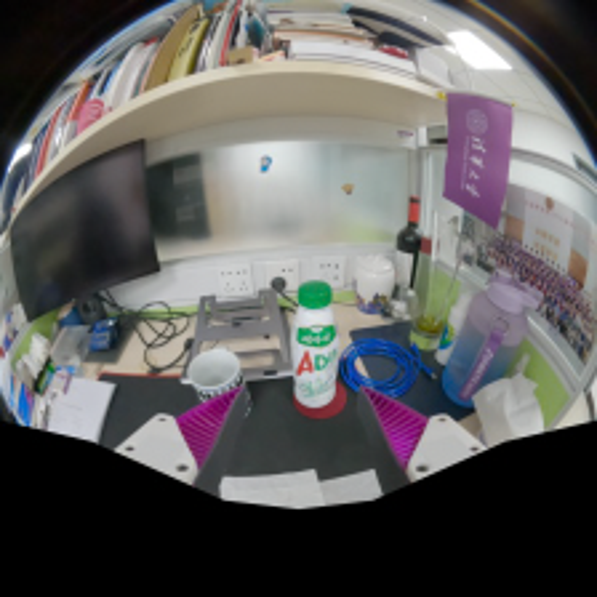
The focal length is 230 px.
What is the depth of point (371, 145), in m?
0.455
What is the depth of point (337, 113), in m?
0.376
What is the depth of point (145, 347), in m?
0.462
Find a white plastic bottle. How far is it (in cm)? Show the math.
Position in the image: (315, 358)
Edge pixels: (291, 345), (337, 345)
Size in the image = 337 - 291 = 46 px
Physical size ≈ 5.5 cm
Depth = focal length × physical size / size in the image = 230 × 5.5 / 46 = 27.5 cm
